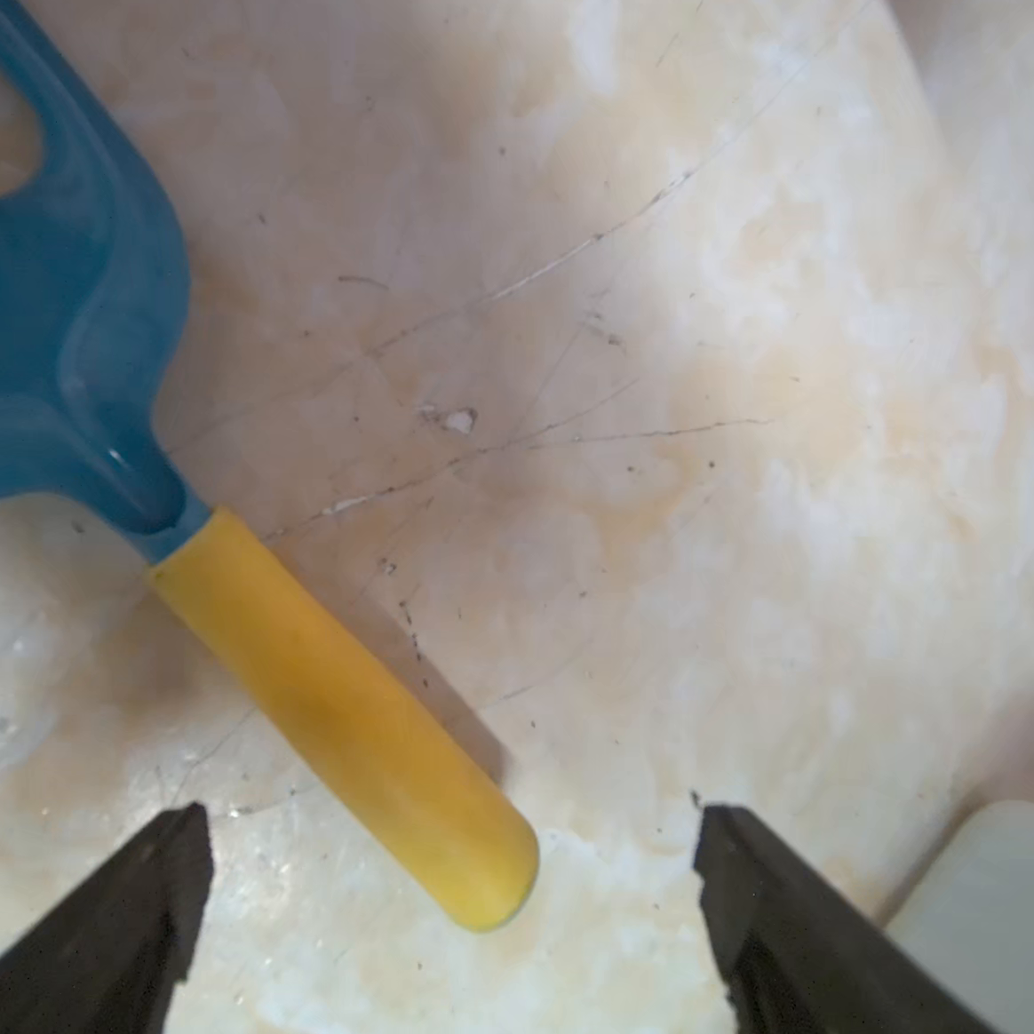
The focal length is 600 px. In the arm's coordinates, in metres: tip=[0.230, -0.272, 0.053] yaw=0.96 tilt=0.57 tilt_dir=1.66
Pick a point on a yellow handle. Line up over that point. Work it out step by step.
Yellow handle: pixel (372, 743)
Where the gripper would land: (397, 769)
Error right in the picture ≈ -0.005 m
Error up in the picture ≈ 0.007 m
Picture right, in the arm's axes = (cos(yaw), sin(yaw)) = (cos(0.96), sin(0.96)) = (0.574, 0.819)
Picture up, in the arm's axes = (-sin(yaw), cos(yaw)) = (-0.819, 0.574)
Move = error right · picture right + error up · picture up = -0.005 · (0.574, 0.819) + 0.007 · (-0.819, 0.574) = (-0.009, 0.000) m
Target = tip + move = (0.230, -0.272) + (-0.009, 0.000) = (0.221, -0.272) m
Length of the move = √((-0.009)² + 0.000²) = 0.009 m
Lined up before moving (within 0.02 m)? 0.009 < 0.02, so yes
